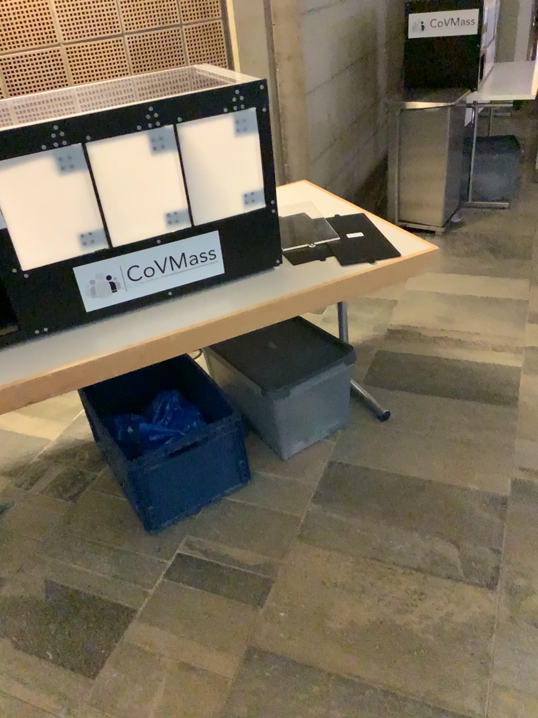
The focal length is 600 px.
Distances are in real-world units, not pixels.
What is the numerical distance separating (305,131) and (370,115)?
5.27ft

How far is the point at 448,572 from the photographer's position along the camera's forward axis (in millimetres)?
1693

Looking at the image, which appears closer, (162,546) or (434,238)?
(162,546)

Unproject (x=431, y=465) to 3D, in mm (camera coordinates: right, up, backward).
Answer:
(565, -394, -2057)

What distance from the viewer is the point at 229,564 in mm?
1803

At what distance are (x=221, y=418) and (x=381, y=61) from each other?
12.5 ft

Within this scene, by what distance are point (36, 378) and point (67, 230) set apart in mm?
373

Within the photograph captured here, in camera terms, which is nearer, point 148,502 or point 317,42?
point 148,502

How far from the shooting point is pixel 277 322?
7.18 ft

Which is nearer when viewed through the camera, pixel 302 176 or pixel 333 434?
pixel 333 434

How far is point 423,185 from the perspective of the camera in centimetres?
364

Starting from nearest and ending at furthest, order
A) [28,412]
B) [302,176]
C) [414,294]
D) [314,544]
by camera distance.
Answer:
[314,544] < [28,412] < [414,294] < [302,176]

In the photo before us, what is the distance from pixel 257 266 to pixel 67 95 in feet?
2.35

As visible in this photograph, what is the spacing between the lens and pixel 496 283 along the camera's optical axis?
3.09m

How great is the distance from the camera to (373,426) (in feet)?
7.44

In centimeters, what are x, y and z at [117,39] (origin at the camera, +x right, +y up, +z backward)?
(-60, 124, -238)

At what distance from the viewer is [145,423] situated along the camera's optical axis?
2207 mm

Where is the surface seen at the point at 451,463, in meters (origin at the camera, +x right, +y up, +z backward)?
(0.63, -0.38, -2.06)

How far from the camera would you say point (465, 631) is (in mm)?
1543

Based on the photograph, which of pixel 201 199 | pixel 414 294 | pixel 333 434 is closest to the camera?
pixel 201 199

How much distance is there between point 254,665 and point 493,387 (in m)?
1.42

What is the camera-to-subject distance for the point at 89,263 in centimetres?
154

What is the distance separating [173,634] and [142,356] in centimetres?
77
